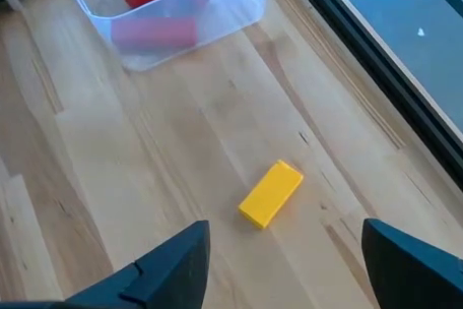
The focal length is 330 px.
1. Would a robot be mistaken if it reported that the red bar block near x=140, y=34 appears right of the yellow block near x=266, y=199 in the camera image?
yes
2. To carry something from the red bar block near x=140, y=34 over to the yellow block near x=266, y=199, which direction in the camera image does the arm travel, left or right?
right
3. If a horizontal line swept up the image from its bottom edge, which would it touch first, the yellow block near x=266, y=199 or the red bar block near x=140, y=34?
the yellow block
